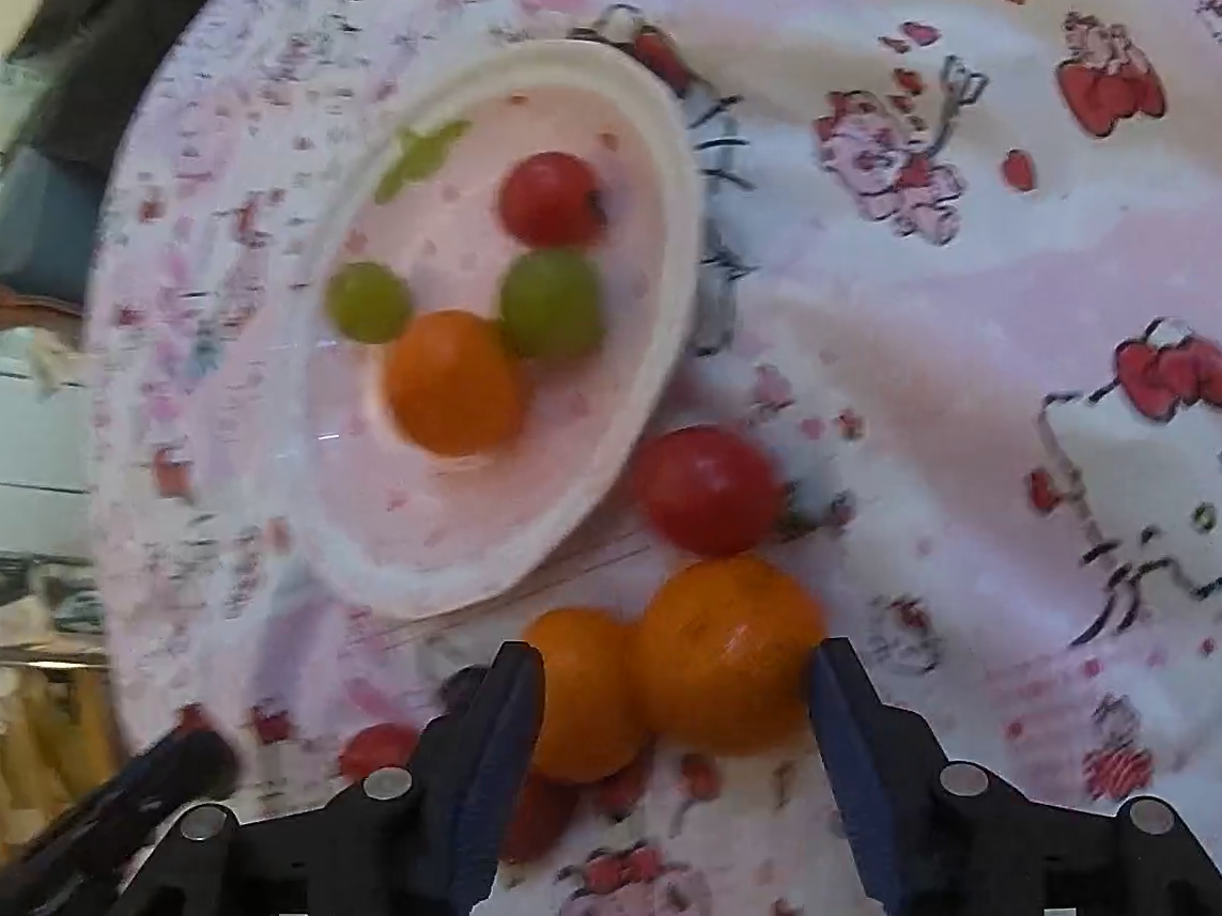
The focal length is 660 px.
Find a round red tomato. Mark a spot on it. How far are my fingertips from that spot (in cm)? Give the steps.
Where the fingertips would meet: pixel (681, 671), depth: about 12.9 cm
Round red tomato: pixel (705, 485), depth: about 13.8 cm
Forward = object depth - fingertip depth = 13.8 - 12.9 = 0.9 cm
Right of the fingertips: about 0.5 cm
Down from the fingertips: about -3.7 cm
Distance = sqrt(forward^2 + right^2 + down^2) = sqrt(0.9^2 + 0.5^2 + (-3.7)^2) = 3.8 cm
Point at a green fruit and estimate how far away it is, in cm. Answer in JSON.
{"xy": [551, 292], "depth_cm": 16.9}
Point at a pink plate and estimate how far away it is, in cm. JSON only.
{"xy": [408, 533], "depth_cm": 21.0}
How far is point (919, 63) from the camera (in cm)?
12.9
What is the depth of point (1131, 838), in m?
0.061
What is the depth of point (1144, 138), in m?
0.105
